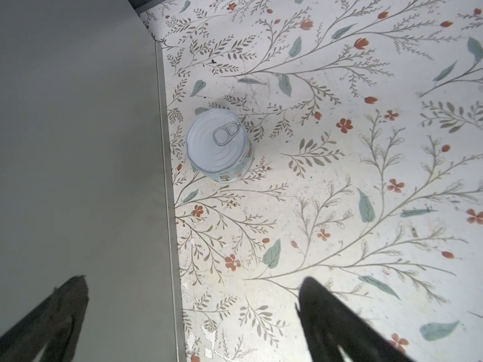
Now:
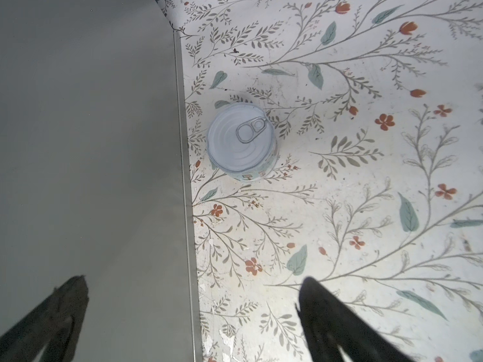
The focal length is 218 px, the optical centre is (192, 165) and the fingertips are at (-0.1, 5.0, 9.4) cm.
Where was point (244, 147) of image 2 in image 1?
[220, 149]
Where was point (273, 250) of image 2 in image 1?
[250, 246]
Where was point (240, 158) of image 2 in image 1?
[217, 160]
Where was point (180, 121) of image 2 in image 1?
[162, 127]
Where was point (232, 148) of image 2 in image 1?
[209, 150]
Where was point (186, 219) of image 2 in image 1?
[169, 221]
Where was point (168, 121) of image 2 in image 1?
[150, 127]
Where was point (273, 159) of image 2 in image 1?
[248, 161]
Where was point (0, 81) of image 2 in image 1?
out of view
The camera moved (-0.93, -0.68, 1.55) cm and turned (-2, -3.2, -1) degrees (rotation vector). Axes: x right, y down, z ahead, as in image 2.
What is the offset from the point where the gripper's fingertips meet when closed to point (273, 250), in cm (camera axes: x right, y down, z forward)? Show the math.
Same point in image 1: (250, 246)
Lens distortion: small
Corrected for the turn = (250, 246) rotated by (2, 3.2, 1) degrees = (261, 240)
Disparity in x = 261 - 273 = -12 px
Pixels from centre = 261 - 192 = 69 px
Depth = (focal length · move right - pixels from centre · move ahead) / disparity = (218 · (-0.93) - 69 · 1.55) / (-12) = (-202.74 - 106.95) / (-12) = -309.69 / (-12) = 25.8 cm
Right of the camera ≈ 9.6 cm
Down from the camera ≈ 9.5 cm
Offset = (right, down, depth) - fingertips = (9.6, 9.5, 25.8) - (-0.1, 5.0, 9.4) = (9.7, 4.5, 16.4) cm
Between the fingers? no
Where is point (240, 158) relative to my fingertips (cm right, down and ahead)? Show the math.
Same point in image 1: (217, 160)
Lens distortion: small, but non-square pixels can throw off triangulation
Depth ≈ 23.2 cm
Right of the camera = (x - centre x) · depth / focal length = (240 - 192) · 23.2 / 218 = 5.1 cm
Down from the camera = (y - centre y) · depth / focal length = (158 - 165) · 23.2 / 218 = -0.7 cm
Offset = (right, down, depth) - fingertips = (5.1, -0.7, 23.2) - (-0.1, 5.0, 9.4) = (5.2, -5.7, 13.8) cm
Between the fingers? no
